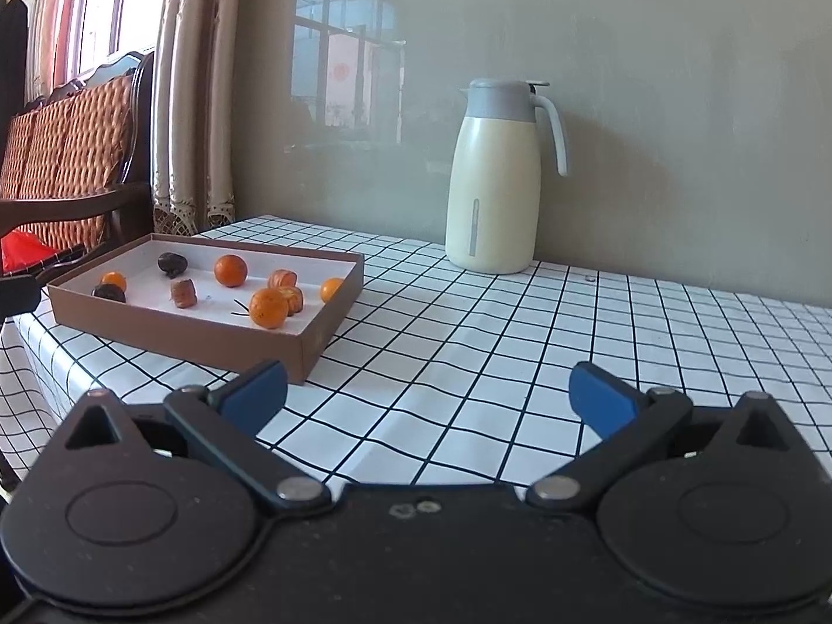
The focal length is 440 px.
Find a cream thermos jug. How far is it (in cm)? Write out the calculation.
Pixel: (492, 179)
Edges: (494, 274), (522, 81)
Size in pixels = √((522 - 494)² + (274 - 81)²) = 195 px
True size ≈ 27.5 cm
Depth = focal length × true size / size in pixels = 440 × 27.5 / 195 = 62.1 cm
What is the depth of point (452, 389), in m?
0.35
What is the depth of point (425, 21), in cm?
68.7
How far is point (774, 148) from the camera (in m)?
0.52
